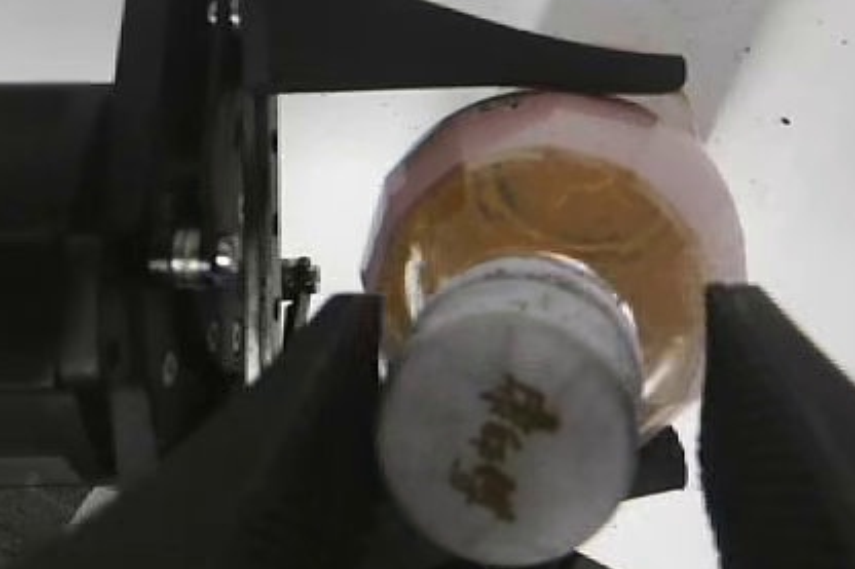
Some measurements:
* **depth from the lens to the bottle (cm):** 14
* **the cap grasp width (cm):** 3
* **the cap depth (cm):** 11
